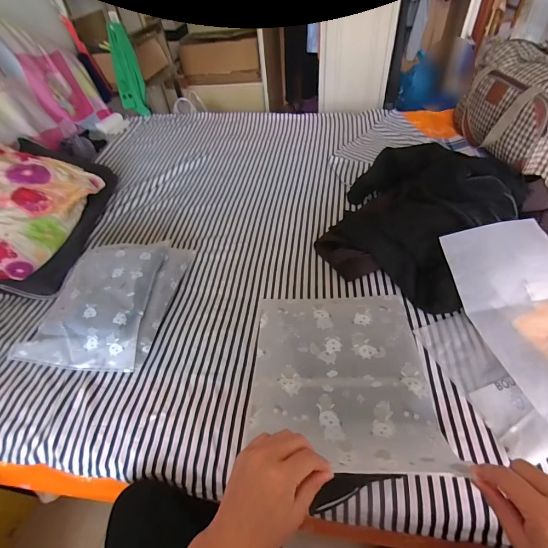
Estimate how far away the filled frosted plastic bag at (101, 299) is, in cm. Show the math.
Endpoints: (8, 358), (193, 252)
Physical size ≈ 55.1 cm
Size in the image = √((193 − 8)² + (358 − 252)²) = 213 px
Focal length ≈ 320 px
Distance from the camera = focal length × physical size ÷ size in the image = 320 × 55.1 ÷ 213 = 82.8 cm
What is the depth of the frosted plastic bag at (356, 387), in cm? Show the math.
Endpoints: (243, 441), (447, 441)
Physical size ≈ 33.1 cm
Size in the image = 447 − 243 = 204 px
Distance from the camera = focal length × physical size ÷ size in the image = 320 × 33.1 ÷ 204 = 51.9 cm
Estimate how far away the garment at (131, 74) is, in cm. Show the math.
Endpoints: (117, 21), (137, 113)
Physical size ≈ 43.3 cm
Size in the image = √((137 − 117)² + (113 − 21)²) = 94 px
Distance from the camera = focal length × physical size ÷ size in the image = 320 × 43.3 ÷ 94 = 147.4 cm
